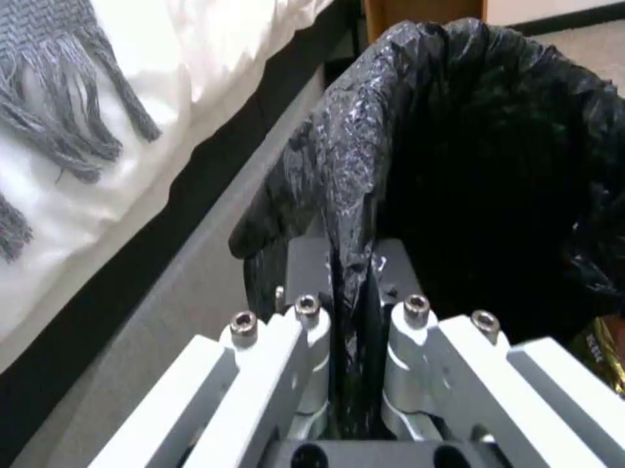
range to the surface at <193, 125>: 45cm.
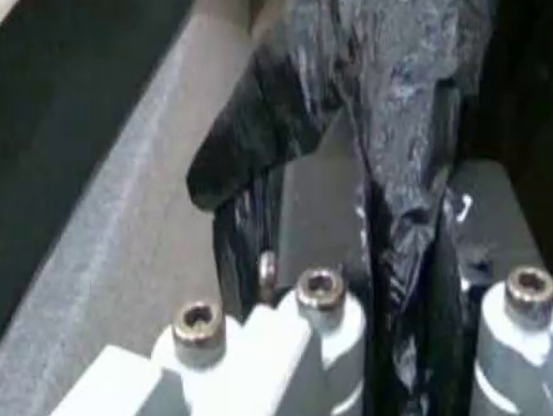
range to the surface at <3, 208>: 37cm.
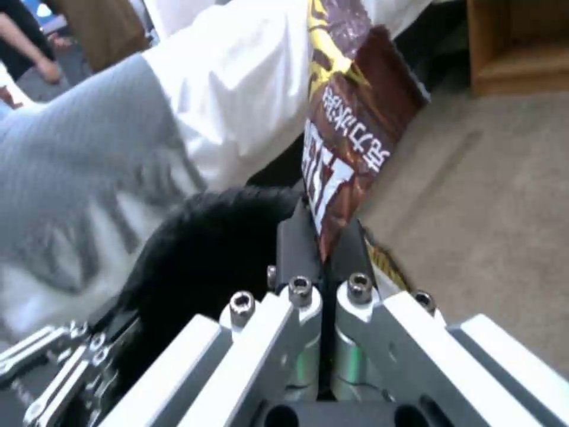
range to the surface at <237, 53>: 57cm.
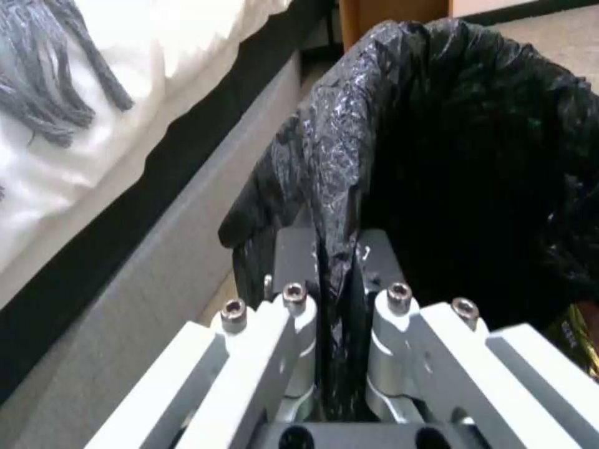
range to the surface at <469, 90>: 17cm.
